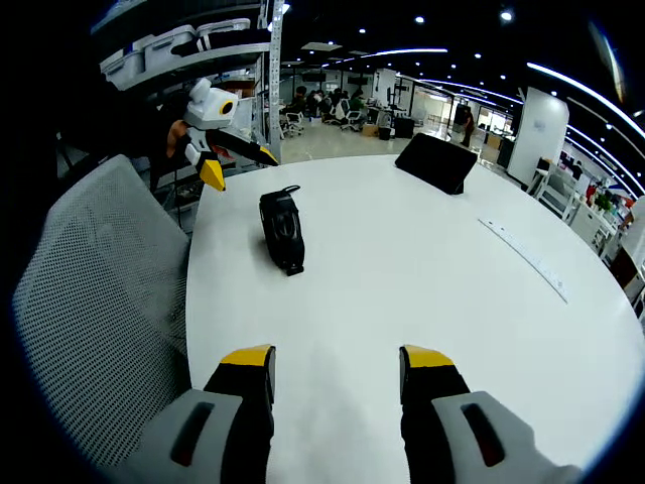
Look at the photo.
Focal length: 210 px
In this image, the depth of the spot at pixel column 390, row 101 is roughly 443 centimeters.
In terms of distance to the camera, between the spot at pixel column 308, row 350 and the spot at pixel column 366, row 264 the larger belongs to the spot at pixel column 366, row 264.
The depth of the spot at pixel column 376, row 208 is 42 centimeters.
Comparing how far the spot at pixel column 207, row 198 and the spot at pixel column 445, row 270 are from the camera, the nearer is the spot at pixel column 445, row 270.
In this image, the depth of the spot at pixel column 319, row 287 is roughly 26 centimeters.
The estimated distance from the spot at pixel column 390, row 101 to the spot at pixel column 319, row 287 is 588 centimeters.
